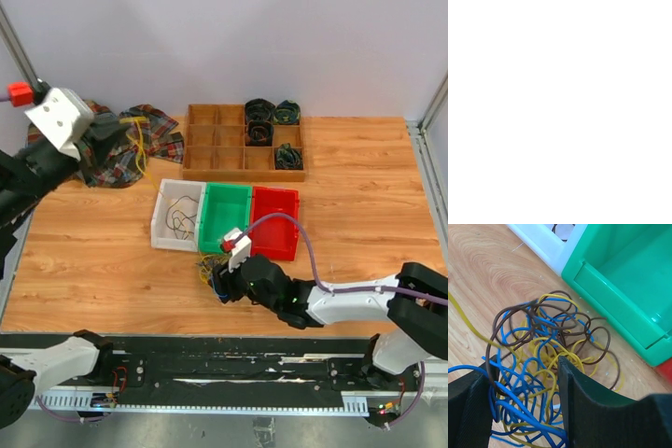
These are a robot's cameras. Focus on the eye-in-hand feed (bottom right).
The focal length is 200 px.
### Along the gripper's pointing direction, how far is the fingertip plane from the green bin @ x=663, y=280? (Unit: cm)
Still 10.0 centimeters.

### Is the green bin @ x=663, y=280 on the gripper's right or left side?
Easy: right.

